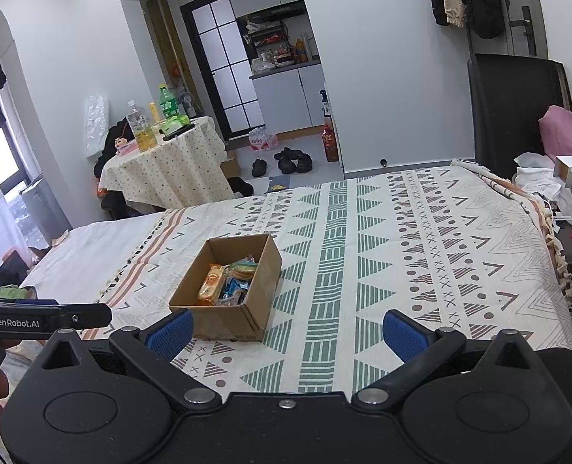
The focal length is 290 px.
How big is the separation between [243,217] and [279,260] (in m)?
0.340

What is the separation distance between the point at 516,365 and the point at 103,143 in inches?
84.08

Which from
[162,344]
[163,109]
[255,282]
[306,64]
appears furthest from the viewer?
[306,64]

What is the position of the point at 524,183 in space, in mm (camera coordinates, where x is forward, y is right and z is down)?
(591, 638, -136)

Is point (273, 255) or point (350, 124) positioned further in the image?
point (350, 124)

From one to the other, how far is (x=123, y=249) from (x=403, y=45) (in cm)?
171.0

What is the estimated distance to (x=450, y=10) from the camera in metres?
0.924

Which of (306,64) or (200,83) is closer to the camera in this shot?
(306,64)

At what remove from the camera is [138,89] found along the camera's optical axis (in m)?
1.654

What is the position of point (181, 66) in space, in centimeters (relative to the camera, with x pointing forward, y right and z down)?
(299.6, -126.1, -201.7)

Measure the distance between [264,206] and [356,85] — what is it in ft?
3.706

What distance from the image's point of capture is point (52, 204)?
68.28 inches

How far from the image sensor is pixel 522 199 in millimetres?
501

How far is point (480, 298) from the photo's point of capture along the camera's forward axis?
404mm

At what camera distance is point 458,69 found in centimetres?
129.7

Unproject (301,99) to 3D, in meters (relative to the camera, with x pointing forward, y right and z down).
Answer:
(2.709, 0.149, -1.312)

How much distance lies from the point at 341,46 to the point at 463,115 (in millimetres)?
842

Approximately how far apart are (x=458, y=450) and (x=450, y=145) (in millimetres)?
1946

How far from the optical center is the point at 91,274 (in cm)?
84.9

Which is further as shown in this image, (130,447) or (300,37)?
(300,37)

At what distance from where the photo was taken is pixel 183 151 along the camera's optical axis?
1106mm

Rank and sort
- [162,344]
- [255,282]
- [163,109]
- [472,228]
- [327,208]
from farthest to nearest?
[163,109] > [327,208] > [472,228] > [255,282] > [162,344]

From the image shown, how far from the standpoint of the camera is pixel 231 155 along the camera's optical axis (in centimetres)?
246.1
